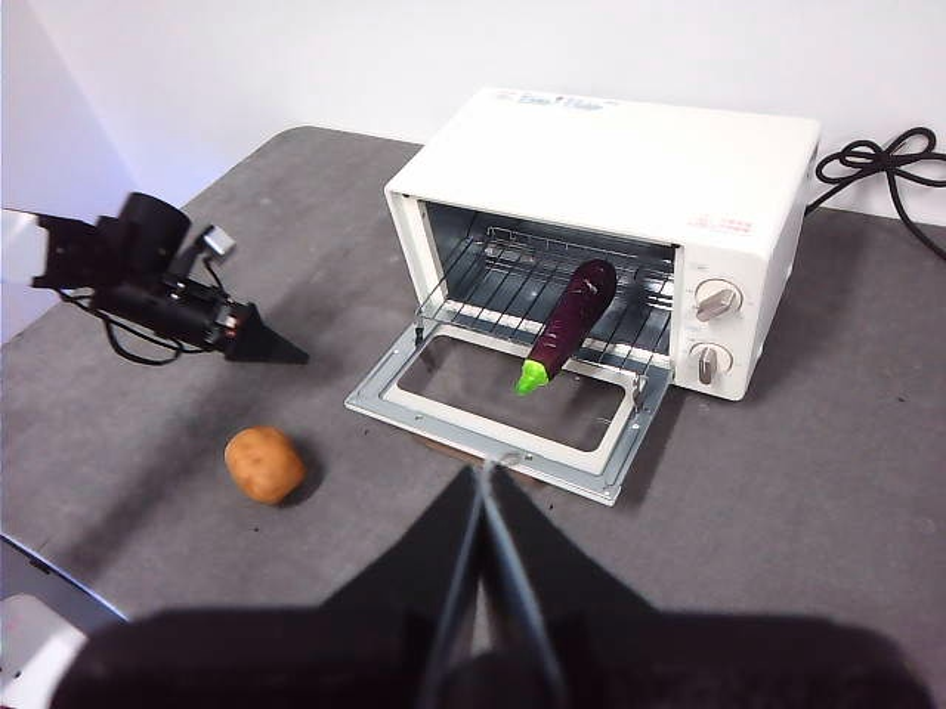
Prompt: Is the breadth of the eggplant smaller than 0.02 meters? Format: JSON
Response: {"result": false}

Prompt: Checking: how far is the open door at (504,402) from the eggplant at (566,321) in metres? Format: JSON
Response: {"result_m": 0.132}

